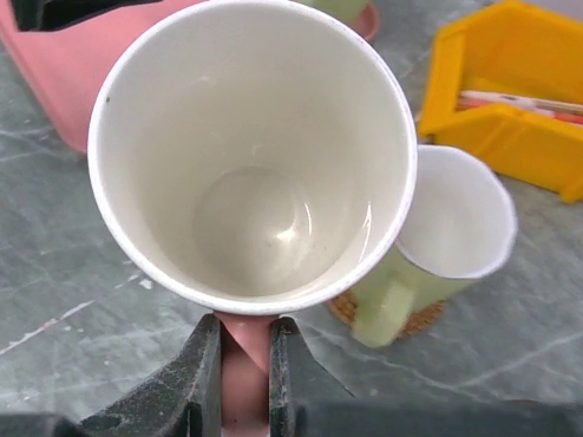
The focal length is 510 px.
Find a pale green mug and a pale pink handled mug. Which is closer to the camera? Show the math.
Pale green mug: pixel (453, 246), depth ≈ 32.7 cm
Pale pink handled mug: pixel (251, 145), depth ≈ 17.9 cm
Comparison: 17.9 < 32.7
Closer to the camera: pale pink handled mug
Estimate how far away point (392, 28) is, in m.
0.49
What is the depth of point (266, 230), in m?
0.19
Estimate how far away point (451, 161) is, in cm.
29.9
